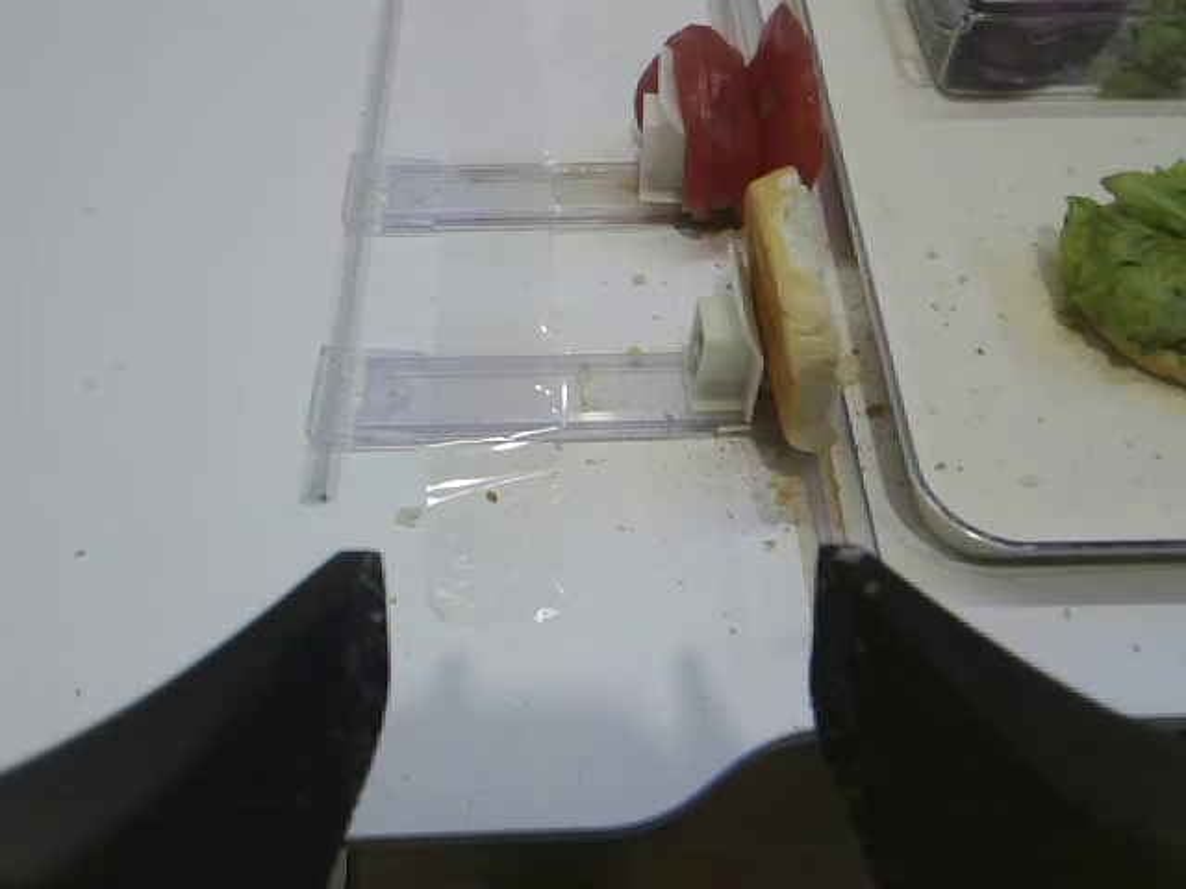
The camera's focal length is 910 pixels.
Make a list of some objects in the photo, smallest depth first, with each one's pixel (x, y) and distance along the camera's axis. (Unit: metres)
bread slice: [782, 232], 0.256 m
white plastic block: [725, 365], 0.296 m
green lettuce: [1123, 260], 0.324 m
red tomato slice: [723, 149], 0.335 m
red tomato slice: [784, 89], 0.340 m
white plastic block: [662, 132], 0.345 m
red tomato slice: [647, 84], 0.373 m
clear plastic container: [1103, 49], 0.411 m

